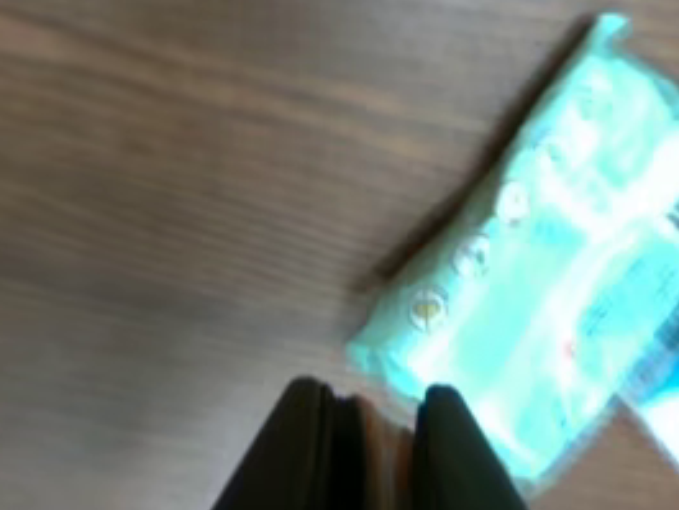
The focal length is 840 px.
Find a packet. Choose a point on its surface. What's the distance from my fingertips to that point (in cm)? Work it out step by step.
Where the fingertips would meet: pixel (360, 427), depth ~ 9.5 cm
Packet: pixel (523, 311), depth ~ 23.4 cm
Ahead = object depth - fingertip depth = 23.4 - 9.5 = 13.9 cm
Right of the fingertips ~ 4.4 cm
Down from the fingertips ~ 1.6 cm
Total distance = sqrt(ahead**2 + right**2 + down**2) = sqrt(13.9**2 + 4.4**2 + 1.6**2) = 14.7 cm
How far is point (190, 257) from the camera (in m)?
0.253
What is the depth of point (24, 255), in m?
0.249
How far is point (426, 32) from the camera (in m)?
0.247
